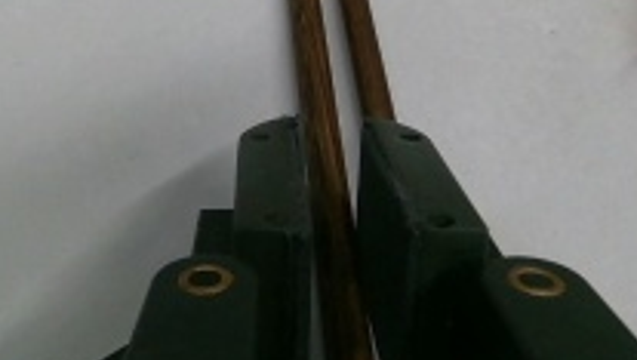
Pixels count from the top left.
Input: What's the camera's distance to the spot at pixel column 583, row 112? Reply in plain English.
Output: Close to 13.8 centimetres.
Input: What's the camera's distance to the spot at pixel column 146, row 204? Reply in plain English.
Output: Close to 11.5 centimetres.
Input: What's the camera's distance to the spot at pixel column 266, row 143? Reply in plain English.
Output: Close to 9.3 centimetres.
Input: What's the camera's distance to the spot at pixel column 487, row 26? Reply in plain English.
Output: Close to 14.4 centimetres.
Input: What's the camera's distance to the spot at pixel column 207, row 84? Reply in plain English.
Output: Close to 12.7 centimetres.
